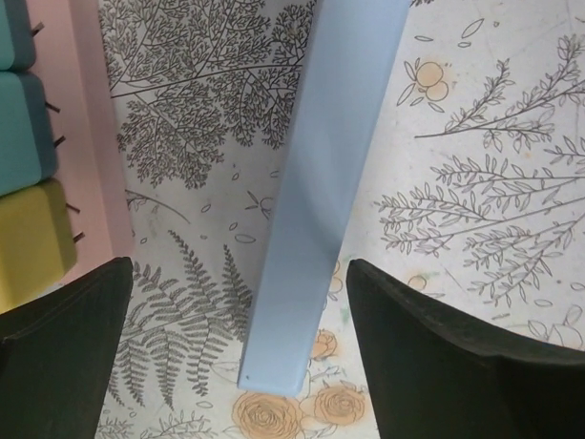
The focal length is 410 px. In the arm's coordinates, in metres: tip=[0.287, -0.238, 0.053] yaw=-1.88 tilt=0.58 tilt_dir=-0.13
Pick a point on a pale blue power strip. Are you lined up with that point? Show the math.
Pale blue power strip: pixel (361, 18)
Spot straight below the gripper: (253, 224)
Gap right in the image ≈ 0.036 m
Gap up in the image ≈ 0.083 m
Image right, in the arm's axes = (cos(yaw), sin(yaw)) = (cos(-1.88), sin(-1.88)) = (-0.304, -0.953)
Image up, in the arm's axes = (-sin(yaw), cos(yaw)) = (0.953, -0.304)
Move = gap right * image right + gap up * image up = 0.036 * (-0.304, -0.953) + 0.083 * (0.953, -0.304) = (0.068, -0.060) m
Target = tip + move = (0.287, -0.238) + (0.068, -0.060) = (0.355, -0.298) m
Length of the move = sqrt(0.068^2 + (-0.060)^2) = 0.091 m
Lined up (within 0.02 m)? 0.091 >= 0.02, so no
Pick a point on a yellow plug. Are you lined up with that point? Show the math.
Yellow plug: pixel (1, 242)
Spot straight below the gripper: (253, 224)
Gap right in the image ≈ -0.078 m
Gap up in the image ≈ 0.013 m, ignoring height (the point only appears below the landing spot because of the viewpoint)
Image right, in the arm's axes = (cos(yaw), sin(yaw)) = (cos(-1.88), sin(-1.88)) = (-0.304, -0.953)
Image up, in the arm's axes = (-sin(yaw), cos(yaw)) = (0.953, -0.304)
Move = gap right * image right + gap up * image up = -0.078 * (-0.304, -0.953) + 0.013 * (0.953, -0.304) = (0.036, 0.070) m
Target = tip + move = (0.287, -0.238) + (0.036, 0.070) = (0.323, -0.168) m
Length of the move = sqrt(0.036^2 + 0.070^2) = 0.079 m
Lined up (within 0.02 m)? 0.079 >= 0.02, so no
